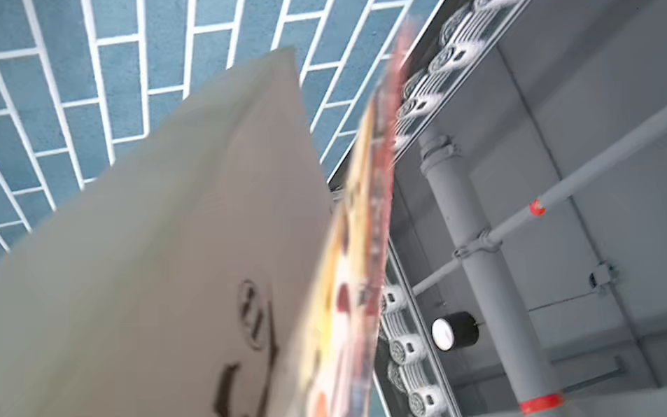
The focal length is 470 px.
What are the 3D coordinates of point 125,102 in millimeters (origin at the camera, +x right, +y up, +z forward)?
(-204, 99, 453)

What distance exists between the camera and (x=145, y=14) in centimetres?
38.5

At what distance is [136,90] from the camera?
17.56 inches

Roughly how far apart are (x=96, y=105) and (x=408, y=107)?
0.40 metres

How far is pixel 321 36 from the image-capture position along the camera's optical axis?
495 millimetres

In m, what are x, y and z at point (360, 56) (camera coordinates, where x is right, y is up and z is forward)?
(0.020, 0.142, 0.548)

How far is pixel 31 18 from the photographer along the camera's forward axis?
340 millimetres

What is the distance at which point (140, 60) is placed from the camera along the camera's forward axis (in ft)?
1.38

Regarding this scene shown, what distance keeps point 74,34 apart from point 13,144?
0.14 m

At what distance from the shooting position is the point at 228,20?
1.407ft

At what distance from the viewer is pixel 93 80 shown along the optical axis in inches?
16.30

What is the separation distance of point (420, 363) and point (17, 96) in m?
0.64

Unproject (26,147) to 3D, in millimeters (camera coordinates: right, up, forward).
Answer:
(-311, 63, 441)

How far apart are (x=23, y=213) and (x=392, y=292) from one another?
561 mm

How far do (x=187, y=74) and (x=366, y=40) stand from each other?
7.21 inches

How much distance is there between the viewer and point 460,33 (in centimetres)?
58.8

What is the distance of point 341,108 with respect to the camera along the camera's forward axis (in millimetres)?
615
